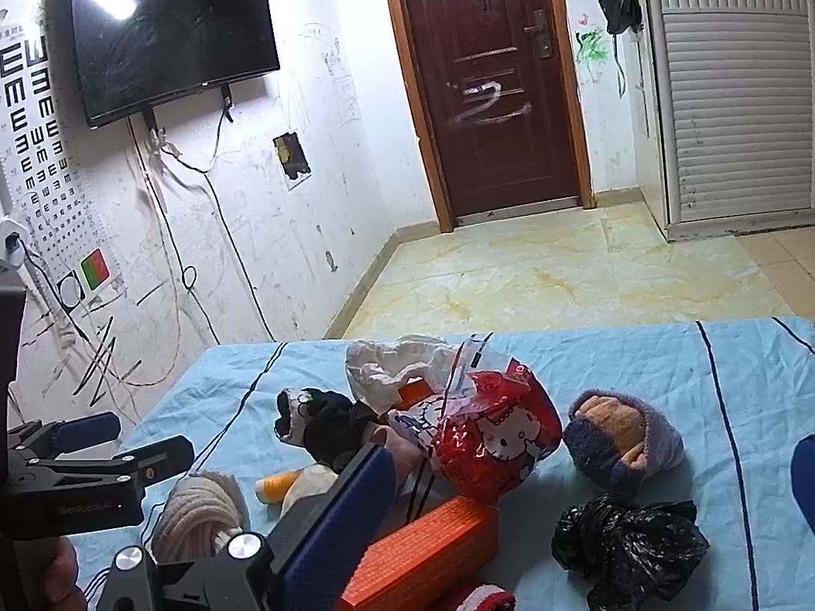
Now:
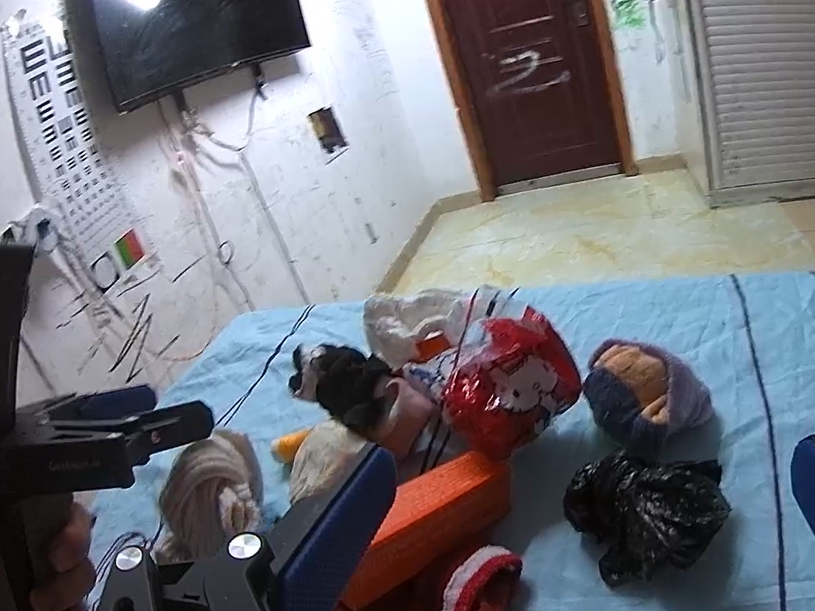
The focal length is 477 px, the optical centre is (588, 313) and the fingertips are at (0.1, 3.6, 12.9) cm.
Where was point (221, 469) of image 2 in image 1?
[214, 512]
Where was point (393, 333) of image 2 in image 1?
[376, 380]
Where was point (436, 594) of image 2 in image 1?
out of view
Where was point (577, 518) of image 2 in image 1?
[565, 557]
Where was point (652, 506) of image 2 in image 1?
[638, 546]
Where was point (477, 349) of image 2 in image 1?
[464, 400]
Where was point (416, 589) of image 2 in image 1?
out of view
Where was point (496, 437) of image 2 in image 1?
[485, 484]
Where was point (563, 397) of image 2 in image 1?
[546, 444]
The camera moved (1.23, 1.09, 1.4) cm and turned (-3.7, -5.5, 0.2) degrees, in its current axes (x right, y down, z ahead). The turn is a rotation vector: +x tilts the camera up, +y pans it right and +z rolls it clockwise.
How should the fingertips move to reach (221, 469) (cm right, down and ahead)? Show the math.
Same point in image 1: (214, 512)
Lens distortion: too large to triangulate
Depth by eye ≈ 16.1 cm
Right of the camera ≈ -16.8 cm
Down from the camera ≈ 7.1 cm
From the fingertips = (right, down, depth) − fingertips = (-16.8, 7.1, 16.1) − (0.1, 3.6, 12.9) = (-16.9, 3.5, 3.2) cm
If I closed now, would that point be between the fingertips? no
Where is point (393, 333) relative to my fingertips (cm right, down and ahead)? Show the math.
Same point in image 1: (376, 380)
Lens distortion: too large to triangulate
Depth by eye ≈ 25.1 cm
Right of the camera ≈ -10.9 cm
Down from the camera ≈ 1.1 cm
From the fingertips = (right, down, depth) − fingertips = (-10.9, 1.1, 25.1) − (0.1, 3.6, 12.9) = (-11.0, -2.5, 12.2) cm
If I closed now, would that point be between the fingertips? no
